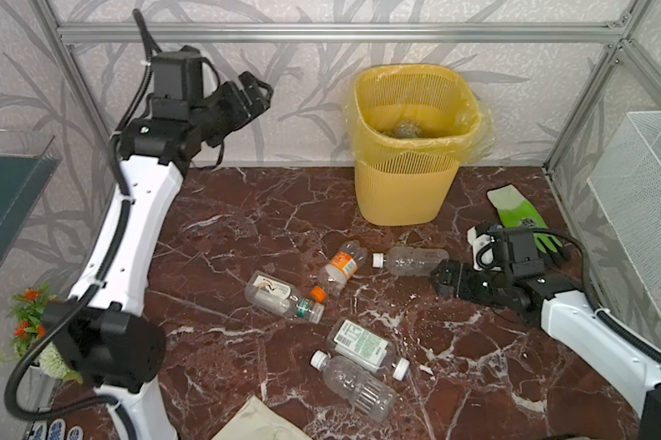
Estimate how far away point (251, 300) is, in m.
0.965
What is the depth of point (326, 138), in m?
1.225
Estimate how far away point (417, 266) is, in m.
0.988
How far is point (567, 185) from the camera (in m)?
1.243
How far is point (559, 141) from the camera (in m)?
1.217
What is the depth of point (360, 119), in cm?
90.8
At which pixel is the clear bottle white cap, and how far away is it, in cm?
(408, 129), 107.2 cm
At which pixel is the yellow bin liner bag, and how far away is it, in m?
(424, 106), 1.098 m
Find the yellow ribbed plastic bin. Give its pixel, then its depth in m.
(413, 124), 1.080 m
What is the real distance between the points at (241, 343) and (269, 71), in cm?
61.5
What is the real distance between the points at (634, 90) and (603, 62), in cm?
9.5
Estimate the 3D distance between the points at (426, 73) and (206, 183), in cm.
61.8
